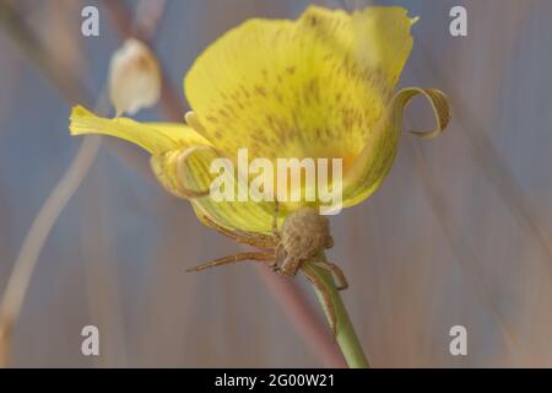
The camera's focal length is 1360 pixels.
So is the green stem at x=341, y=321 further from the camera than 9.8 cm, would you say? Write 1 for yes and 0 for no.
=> 1
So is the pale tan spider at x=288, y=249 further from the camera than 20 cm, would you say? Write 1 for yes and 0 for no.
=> 0
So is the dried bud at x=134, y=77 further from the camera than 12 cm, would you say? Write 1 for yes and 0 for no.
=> 1
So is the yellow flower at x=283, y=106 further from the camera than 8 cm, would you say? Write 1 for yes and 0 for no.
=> 1
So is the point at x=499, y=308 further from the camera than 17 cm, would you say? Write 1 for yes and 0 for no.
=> 1
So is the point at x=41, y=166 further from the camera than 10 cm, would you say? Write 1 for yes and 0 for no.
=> 1
